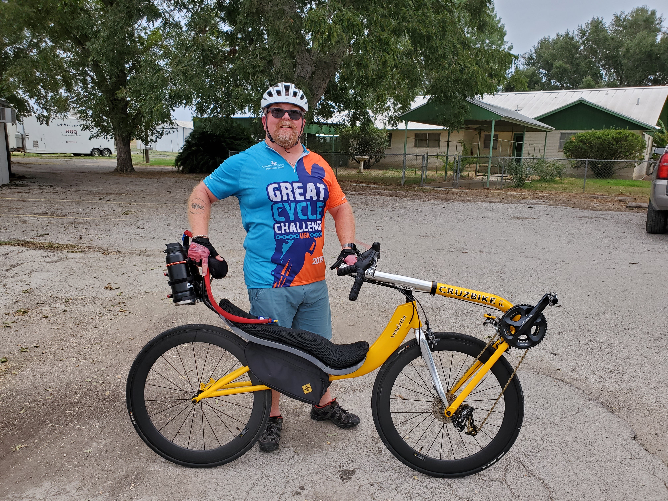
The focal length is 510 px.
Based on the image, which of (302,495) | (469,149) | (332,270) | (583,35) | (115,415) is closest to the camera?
(302,495)

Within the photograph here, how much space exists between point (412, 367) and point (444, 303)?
100 inches

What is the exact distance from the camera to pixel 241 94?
14.9 metres

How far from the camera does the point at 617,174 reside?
26.5 metres

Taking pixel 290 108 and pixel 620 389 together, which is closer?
pixel 290 108

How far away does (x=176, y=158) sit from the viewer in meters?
27.9

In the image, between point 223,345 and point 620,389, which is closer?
point 223,345

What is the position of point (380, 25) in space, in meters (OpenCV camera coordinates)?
(1.20, -5.81, 13.16)

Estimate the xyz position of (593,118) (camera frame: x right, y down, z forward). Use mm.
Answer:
(14799, -7496, 29094)

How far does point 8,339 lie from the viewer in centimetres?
433

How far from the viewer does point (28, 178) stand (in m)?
20.1

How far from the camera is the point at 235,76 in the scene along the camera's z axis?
1574 centimetres

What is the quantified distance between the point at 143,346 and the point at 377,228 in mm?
6656

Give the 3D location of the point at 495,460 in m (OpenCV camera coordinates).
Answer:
(0.85, 1.10, 2.67)

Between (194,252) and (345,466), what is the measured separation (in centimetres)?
141

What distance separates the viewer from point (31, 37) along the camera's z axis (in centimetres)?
2097

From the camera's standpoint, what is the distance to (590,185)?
22203 mm

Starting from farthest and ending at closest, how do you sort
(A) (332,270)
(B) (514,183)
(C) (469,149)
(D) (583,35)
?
(D) (583,35) > (C) (469,149) > (B) (514,183) > (A) (332,270)

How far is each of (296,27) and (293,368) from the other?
13.2 meters

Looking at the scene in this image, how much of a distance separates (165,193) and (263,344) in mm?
15124

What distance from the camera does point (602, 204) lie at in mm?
14938

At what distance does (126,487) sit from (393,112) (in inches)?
1240
